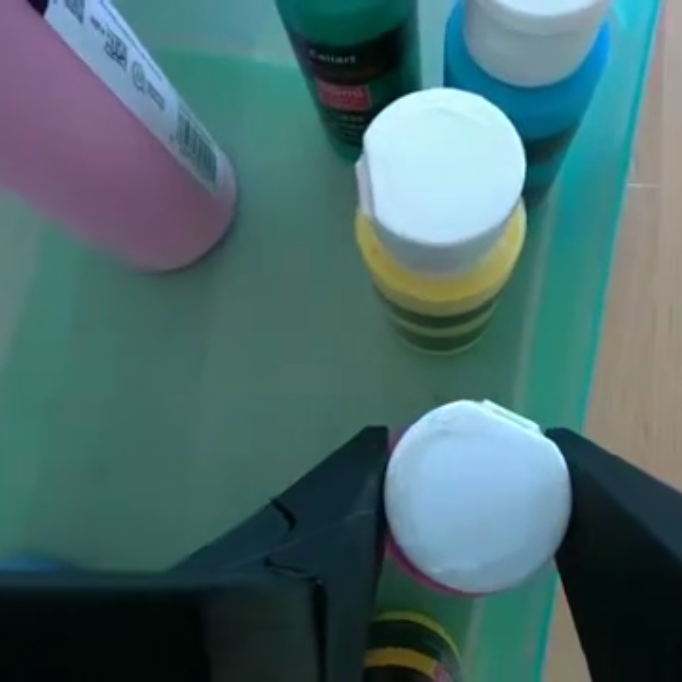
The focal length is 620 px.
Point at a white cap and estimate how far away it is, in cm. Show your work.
Pixel: (474, 474)
Endpoints: (392, 456), (560, 540)
Span in pixels = sqrt((560 - 392)**2 + (540 - 456)**2) = 188 px
Actual span ~ 2.6 cm
Distance = focal length * actual span / span in pixels = 620 * 2.6 / 188 = 8.6 cm
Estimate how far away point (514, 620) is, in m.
0.18
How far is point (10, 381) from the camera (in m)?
0.20
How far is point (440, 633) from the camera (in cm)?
16.8
